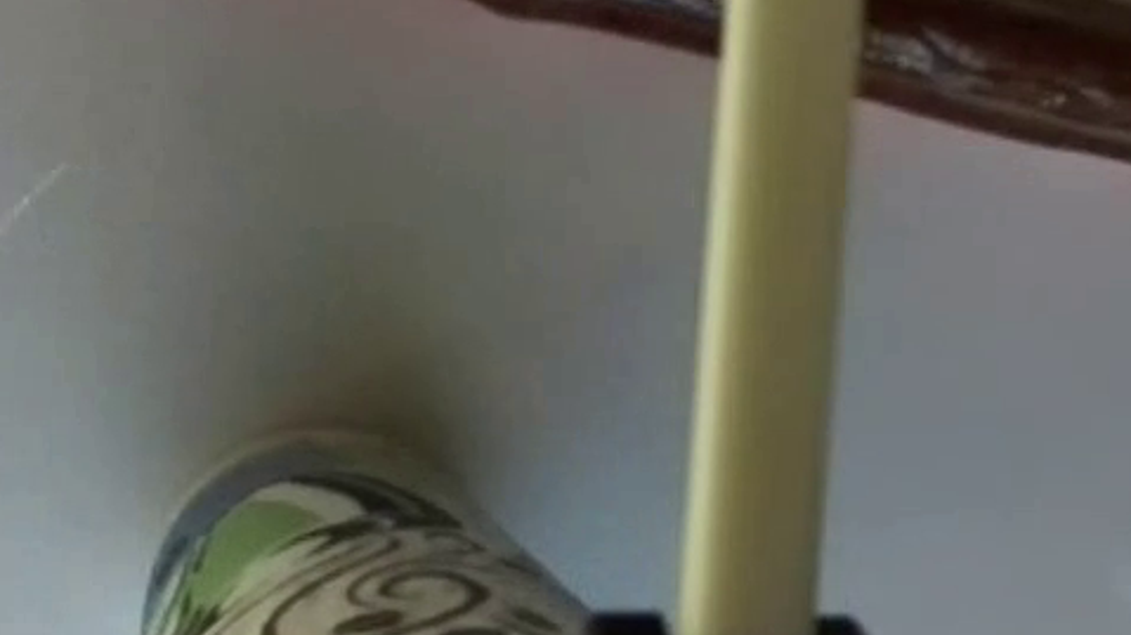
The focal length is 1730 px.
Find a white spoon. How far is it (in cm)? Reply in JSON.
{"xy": [780, 211], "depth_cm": 14.7}
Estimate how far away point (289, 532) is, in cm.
24.2
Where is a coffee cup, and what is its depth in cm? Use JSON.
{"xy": [338, 626], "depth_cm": 20.2}
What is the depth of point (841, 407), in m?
0.31
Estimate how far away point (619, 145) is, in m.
0.28
